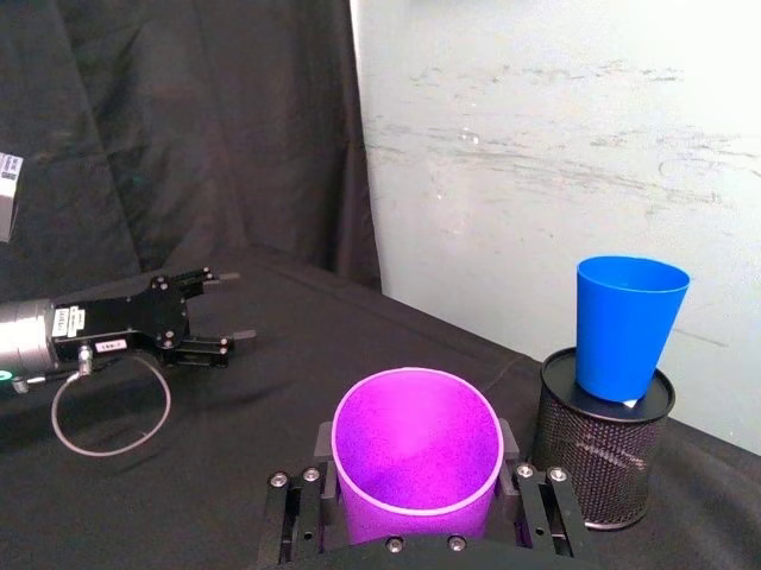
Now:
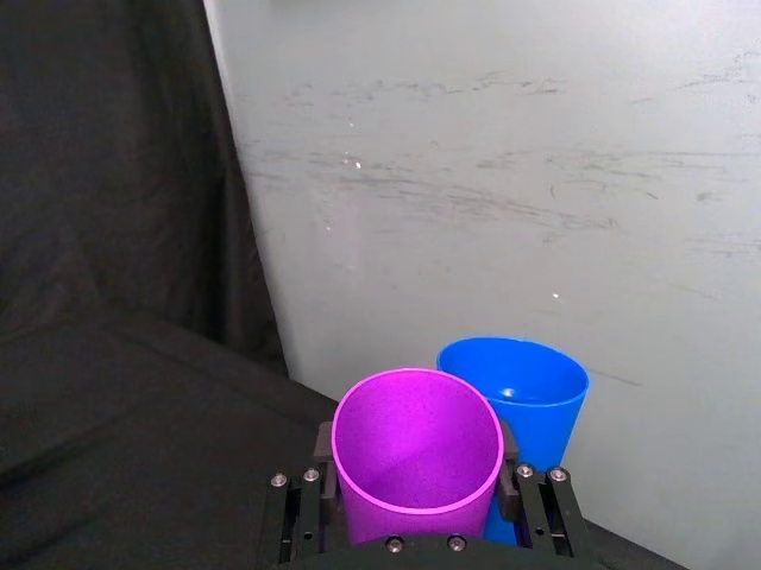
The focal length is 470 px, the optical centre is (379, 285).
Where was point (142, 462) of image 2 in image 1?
[315, 354]
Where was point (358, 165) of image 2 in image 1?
[476, 141]
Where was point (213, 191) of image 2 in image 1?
[339, 159]
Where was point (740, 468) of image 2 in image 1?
out of view
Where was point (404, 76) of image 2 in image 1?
[530, 63]
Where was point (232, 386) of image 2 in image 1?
[372, 311]
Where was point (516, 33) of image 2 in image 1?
[642, 27]
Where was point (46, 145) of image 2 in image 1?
[222, 111]
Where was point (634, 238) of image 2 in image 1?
[735, 211]
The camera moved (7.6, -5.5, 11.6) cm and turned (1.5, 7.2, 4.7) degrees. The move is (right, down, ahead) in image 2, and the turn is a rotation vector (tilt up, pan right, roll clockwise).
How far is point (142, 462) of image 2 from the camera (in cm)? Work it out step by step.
Same point in image 1: (315, 354)
Lens distortion: small
Without the rotation = (315, 354) rotated by (-1.5, -7.2, -4.7) degrees = (260, 376)
Disparity in x = 260 − 142 = 118 px
Pixels from centre = 260 − 379 = -119 px
Depth = (focal length × move right − pixels from centre × move ahead) / disparity = (470 × 7.6 − (-119) × 11.6) / 118 = (3572 − (-1380.4)) / 118 = 4952.4 / 118 = 42.0 cm
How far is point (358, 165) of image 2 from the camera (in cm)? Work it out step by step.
Same point in image 1: (476, 141)
Lens distortion: small
Without the rotation = (476, 141) rotated by (-1.5, -7.2, -4.7) degrees = (404, 152)
Disparity in x = 404 − 358 = 46 px
Pixels from centre = 404 − 379 = 25 px
Depth = (focal length × move right − pixels from centre × move ahead) / disparity = (470 × 7.6 − 25 × 11.6) / 46 = (3572 − 290) / 46 = 3282 / 46 = 71.3 cm
